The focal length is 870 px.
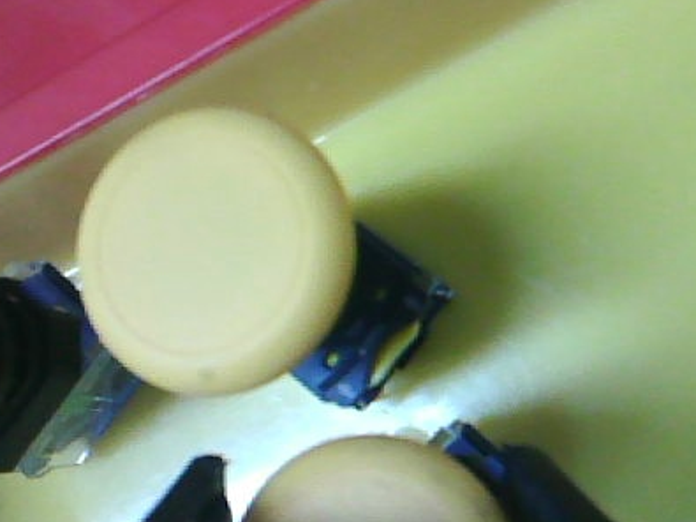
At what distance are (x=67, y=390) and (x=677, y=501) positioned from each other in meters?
0.12

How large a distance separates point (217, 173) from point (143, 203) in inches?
0.43

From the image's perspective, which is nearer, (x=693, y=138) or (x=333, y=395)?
(x=333, y=395)

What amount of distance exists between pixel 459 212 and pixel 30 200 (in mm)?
91

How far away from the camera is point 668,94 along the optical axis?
17.7 centimetres

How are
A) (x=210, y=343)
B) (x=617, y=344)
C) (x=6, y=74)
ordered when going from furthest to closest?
(x=6, y=74), (x=617, y=344), (x=210, y=343)

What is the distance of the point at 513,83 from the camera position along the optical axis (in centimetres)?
18.6

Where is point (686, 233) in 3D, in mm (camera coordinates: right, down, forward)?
(67, -5, 171)

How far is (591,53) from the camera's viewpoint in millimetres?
182

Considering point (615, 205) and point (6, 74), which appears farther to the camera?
point (6, 74)

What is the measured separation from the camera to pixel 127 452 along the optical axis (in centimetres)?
19.5

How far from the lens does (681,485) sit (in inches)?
6.47

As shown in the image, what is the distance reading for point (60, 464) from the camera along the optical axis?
0.19m

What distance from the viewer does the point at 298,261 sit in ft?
0.35

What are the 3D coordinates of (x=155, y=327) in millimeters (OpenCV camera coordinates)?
(-25, 8, 112)

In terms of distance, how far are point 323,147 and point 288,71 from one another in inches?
0.83

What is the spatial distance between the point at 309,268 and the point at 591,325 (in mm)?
86

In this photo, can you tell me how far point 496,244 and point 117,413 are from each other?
92 mm

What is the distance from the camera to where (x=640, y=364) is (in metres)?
0.17

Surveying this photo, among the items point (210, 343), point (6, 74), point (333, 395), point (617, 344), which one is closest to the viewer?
point (210, 343)

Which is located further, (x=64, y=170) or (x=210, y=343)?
(x=64, y=170)

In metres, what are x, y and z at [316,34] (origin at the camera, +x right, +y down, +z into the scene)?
(-0.006, -0.045, 0.174)

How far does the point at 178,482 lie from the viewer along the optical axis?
4.07 inches
